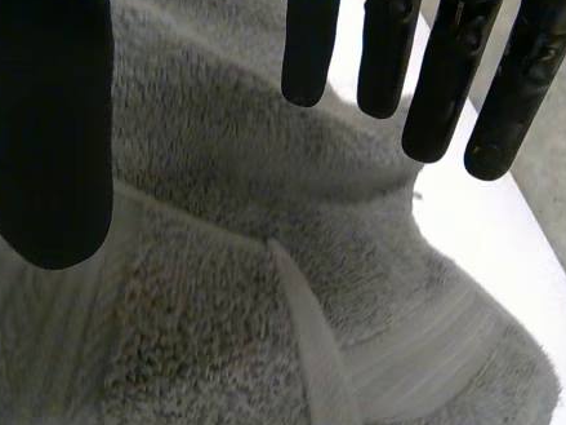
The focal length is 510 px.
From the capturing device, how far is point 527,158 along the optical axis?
0.507 metres

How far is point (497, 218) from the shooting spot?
0.419 meters

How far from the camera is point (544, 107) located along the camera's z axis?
49.7 centimetres

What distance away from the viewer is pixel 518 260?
0.408 m

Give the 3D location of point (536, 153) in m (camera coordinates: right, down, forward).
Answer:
(0.256, -0.060, 0.501)

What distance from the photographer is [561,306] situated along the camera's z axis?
426 mm

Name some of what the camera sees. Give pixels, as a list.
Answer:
- towel (196, 349)

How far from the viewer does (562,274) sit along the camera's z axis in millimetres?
469

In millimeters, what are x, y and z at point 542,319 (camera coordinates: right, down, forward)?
(203, 84, 386)

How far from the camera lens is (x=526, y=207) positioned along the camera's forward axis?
0.497 m

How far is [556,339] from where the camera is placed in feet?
1.268
